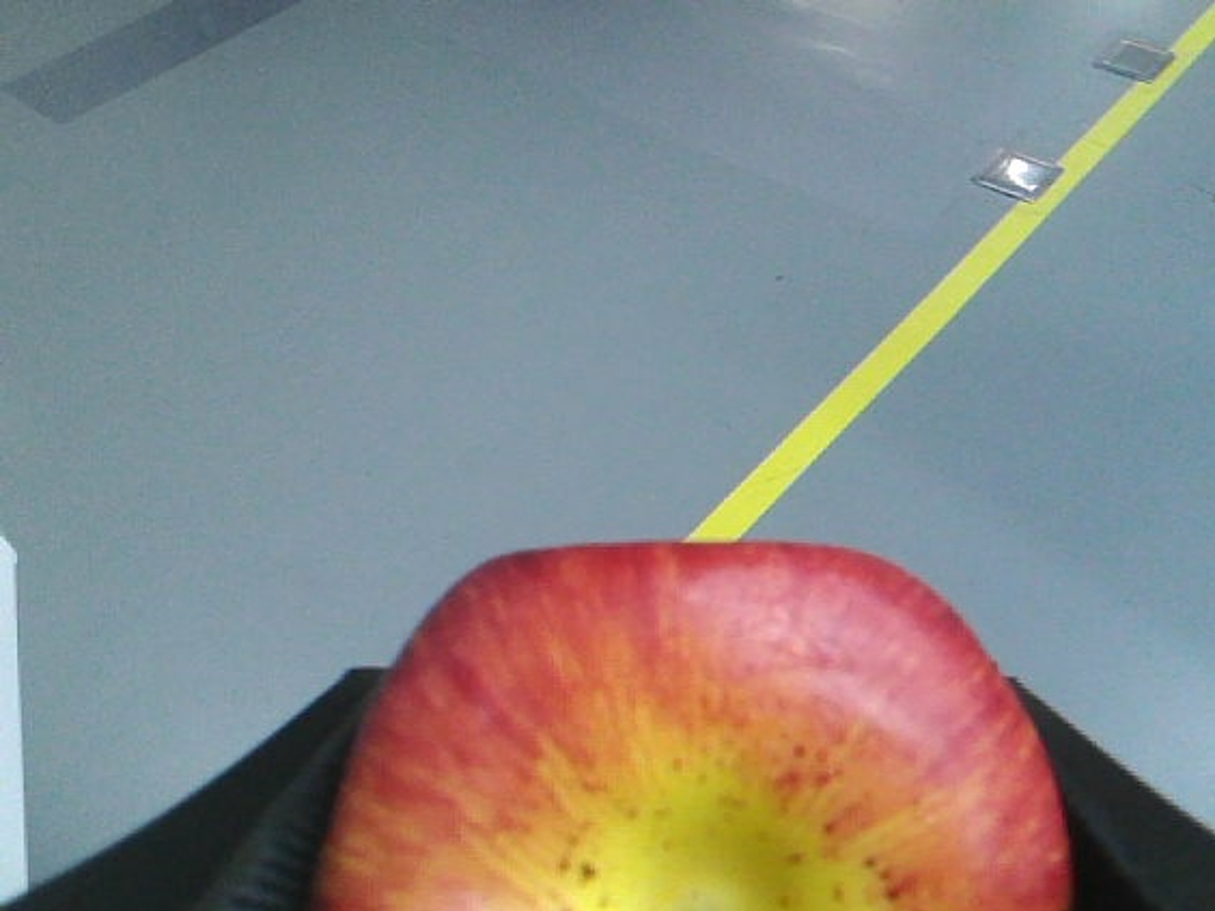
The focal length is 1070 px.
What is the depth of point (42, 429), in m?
1.556
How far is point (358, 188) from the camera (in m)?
1.896
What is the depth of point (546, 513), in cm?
141.3
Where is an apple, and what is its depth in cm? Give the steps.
Position in the image: (673, 787)
Edges: (341, 788), (1056, 788)
Apparent span = 1056 − 341 = 715 px
Real span ≈ 6.0 cm
Depth = focal length × real span ÷ apparent span = 1070 × 6.0 ÷ 715 = 9.0 cm
